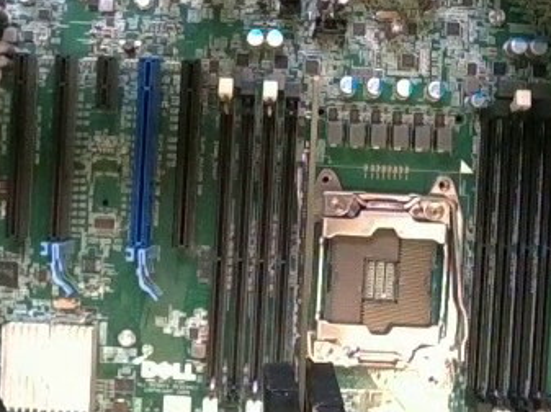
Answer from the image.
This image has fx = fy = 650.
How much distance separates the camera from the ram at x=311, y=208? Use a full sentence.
The range from the camera to the ram at x=311, y=208 is 306 millimeters.
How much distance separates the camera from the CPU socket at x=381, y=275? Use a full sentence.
The range from the camera to the CPU socket at x=381, y=275 is 310 millimeters.
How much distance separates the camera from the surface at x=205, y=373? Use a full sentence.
The range from the camera to the surface at x=205, y=373 is 311 millimeters.
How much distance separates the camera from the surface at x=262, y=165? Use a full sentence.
The range from the camera to the surface at x=262, y=165 is 306 millimeters.
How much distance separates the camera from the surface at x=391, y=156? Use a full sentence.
The range from the camera to the surface at x=391, y=156 is 311 millimeters.
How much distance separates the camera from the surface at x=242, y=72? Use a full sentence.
The range from the camera to the surface at x=242, y=72 is 310 millimeters.
